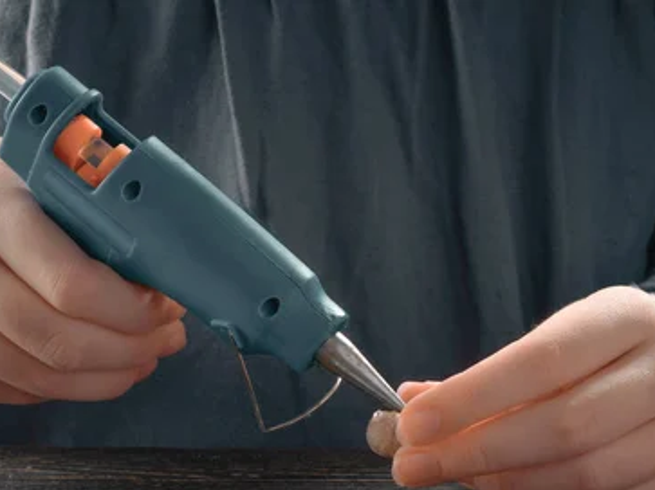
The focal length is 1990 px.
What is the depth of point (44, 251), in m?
0.637
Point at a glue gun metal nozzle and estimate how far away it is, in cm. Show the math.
Location: (358, 372)
Endpoints: (325, 343), (401, 409)
Apparent span = sqrt((401 - 325)^2 + (409 - 343)^2) = 101 px
Real span ≈ 3.1 cm
Depth = focal length * real span / apparent span = 1990 * 3.1 / 101 = 61.1 cm
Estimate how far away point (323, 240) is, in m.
0.789
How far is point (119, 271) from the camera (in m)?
0.639
